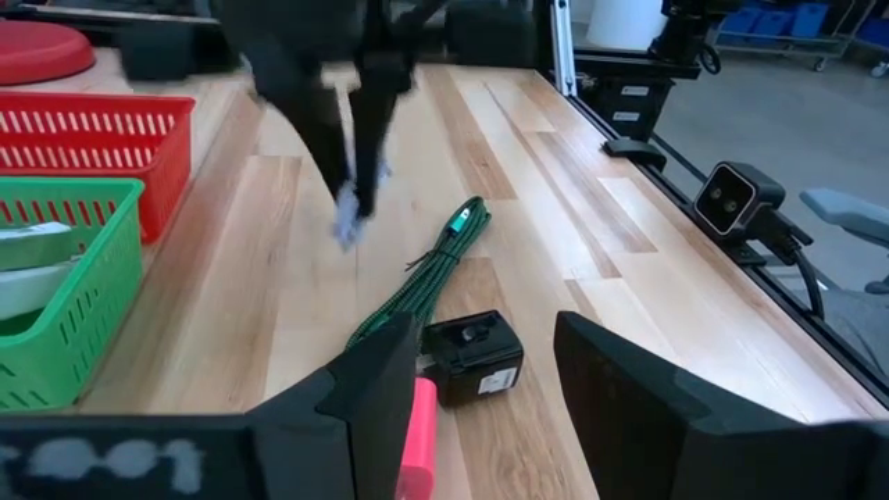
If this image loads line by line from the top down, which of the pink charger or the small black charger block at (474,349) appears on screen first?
the small black charger block

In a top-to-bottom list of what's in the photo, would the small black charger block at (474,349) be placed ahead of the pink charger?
yes

